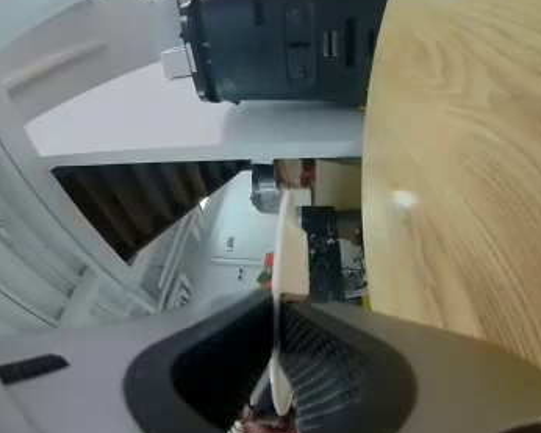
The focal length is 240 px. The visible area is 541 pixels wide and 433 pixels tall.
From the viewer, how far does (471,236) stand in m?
0.149

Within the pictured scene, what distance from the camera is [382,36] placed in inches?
10.42

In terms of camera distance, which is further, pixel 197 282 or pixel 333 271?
pixel 197 282

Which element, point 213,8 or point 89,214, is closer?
point 213,8

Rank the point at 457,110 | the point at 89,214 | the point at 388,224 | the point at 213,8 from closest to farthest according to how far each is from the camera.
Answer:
the point at 457,110
the point at 388,224
the point at 213,8
the point at 89,214

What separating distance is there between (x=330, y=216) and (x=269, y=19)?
0.811 meters

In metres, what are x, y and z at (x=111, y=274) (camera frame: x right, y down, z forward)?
(-1.451, 0.578, 1.985)

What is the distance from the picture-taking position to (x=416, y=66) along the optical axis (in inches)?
7.71

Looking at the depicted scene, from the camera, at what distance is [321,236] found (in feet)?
2.899

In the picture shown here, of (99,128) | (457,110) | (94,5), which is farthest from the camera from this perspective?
(94,5)

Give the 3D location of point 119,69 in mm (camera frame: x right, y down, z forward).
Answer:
(-3838, -3492, 4593)

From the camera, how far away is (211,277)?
140.72 inches

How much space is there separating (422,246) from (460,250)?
0.210ft

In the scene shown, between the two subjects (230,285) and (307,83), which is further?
(230,285)

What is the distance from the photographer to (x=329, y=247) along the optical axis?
2.787 ft

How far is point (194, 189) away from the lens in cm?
274.0

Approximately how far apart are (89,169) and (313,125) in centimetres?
183.3

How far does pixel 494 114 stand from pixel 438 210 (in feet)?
0.343

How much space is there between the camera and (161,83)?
1.854m

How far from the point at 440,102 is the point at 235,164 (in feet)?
10.030

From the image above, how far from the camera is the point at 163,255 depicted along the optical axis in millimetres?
2951

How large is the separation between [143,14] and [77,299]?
6122 millimetres

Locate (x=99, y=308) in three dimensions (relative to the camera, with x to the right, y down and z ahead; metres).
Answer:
(-1.687, 0.979, 2.072)
